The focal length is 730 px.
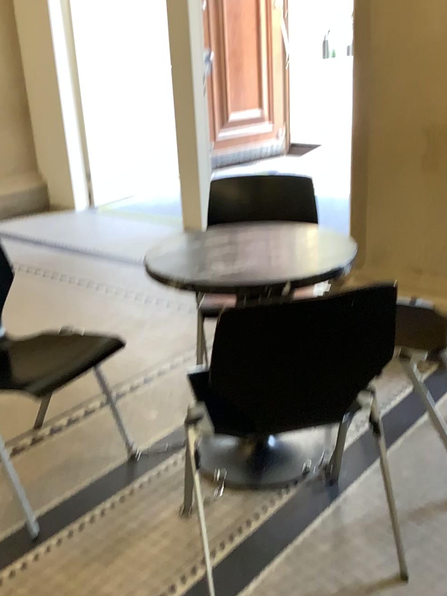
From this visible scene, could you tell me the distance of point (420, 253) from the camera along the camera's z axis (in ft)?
10.4

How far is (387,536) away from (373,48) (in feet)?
6.59

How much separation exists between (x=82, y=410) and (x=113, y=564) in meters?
0.91

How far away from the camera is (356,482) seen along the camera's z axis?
2.26 m

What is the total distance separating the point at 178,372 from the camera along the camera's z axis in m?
3.13

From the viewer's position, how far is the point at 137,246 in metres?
4.97

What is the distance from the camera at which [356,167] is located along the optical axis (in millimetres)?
3331

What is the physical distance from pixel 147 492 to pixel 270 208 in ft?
3.64

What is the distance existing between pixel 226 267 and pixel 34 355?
81 centimetres

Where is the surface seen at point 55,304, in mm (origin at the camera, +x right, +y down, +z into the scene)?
(-920, 37, 4011)

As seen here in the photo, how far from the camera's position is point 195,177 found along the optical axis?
288cm

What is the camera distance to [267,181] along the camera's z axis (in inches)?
108

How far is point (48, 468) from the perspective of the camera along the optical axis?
2.43m

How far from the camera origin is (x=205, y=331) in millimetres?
2777

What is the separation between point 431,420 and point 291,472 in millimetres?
483

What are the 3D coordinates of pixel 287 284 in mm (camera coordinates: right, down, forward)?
(171, -37, 1931)

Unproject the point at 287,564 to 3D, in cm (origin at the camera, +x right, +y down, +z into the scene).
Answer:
(17, 72, 193)
